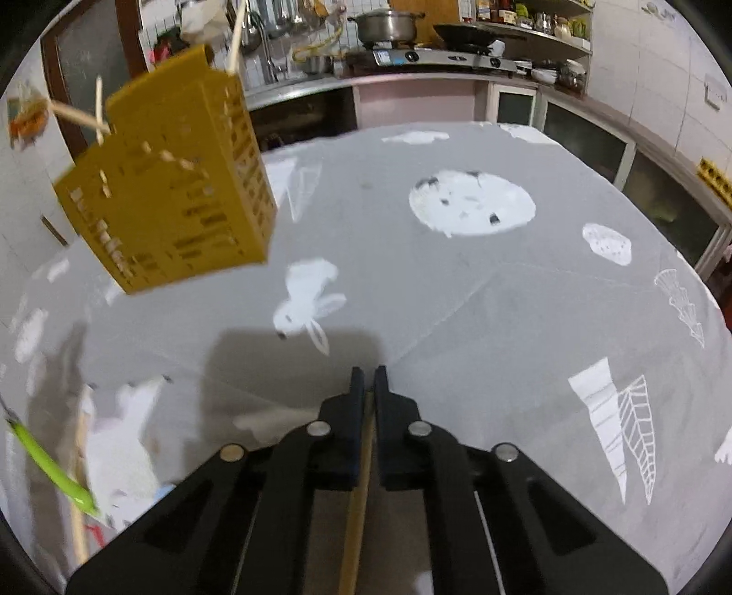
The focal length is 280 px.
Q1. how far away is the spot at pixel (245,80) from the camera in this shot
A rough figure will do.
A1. That's 927mm.

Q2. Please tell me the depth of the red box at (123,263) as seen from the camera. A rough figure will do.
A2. I don't see a red box.

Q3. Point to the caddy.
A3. (174,197)

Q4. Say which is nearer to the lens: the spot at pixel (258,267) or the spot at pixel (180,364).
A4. Going with the spot at pixel (180,364).

